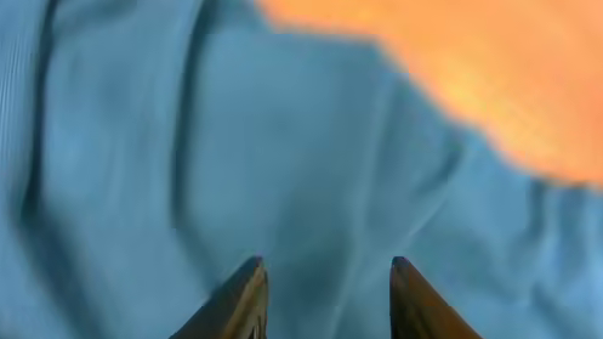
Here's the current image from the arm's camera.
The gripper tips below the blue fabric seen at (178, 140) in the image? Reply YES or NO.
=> YES.
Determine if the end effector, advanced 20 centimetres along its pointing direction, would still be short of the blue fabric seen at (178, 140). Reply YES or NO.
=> NO.
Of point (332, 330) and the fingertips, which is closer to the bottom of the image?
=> Point (332, 330).
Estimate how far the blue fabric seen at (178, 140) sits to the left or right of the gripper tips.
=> 7.3 centimetres left.
